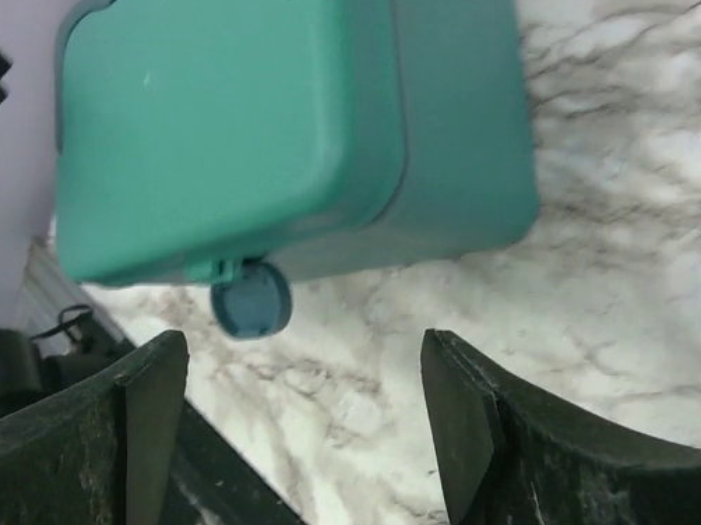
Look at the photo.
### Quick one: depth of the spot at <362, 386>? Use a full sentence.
The depth of the spot at <362, 386> is 34.1 cm.

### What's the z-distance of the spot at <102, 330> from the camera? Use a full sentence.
The spot at <102, 330> sits 56.1 cm from the camera.

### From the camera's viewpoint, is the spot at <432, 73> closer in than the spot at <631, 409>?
yep

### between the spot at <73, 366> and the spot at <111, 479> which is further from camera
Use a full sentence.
Ranking the spot at <73, 366> and the spot at <111, 479> by depth, the farther comes out as the spot at <73, 366>.

